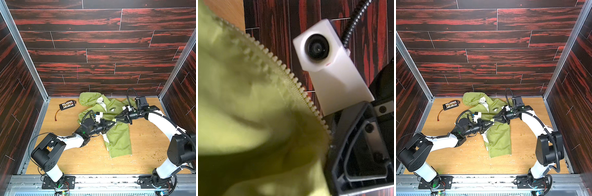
Which is closest to the camera between the surface at (275, 40) and the pale zipper teeth at (279, 66)?
pale zipper teeth at (279, 66)
Which is closest to the camera between the surface at (299, 10) and the surface at (300, 41)?
surface at (300, 41)
Which is closest to the camera between the surface at (310, 3) and the surface at (327, 32)?
surface at (327, 32)
the depth at the surface at (350, 96) in cm? Number only.
15.9
Find the distance between the surface at (310, 3) and the pale zipper teeth at (279, 66). Use cm. Number only.
63.8
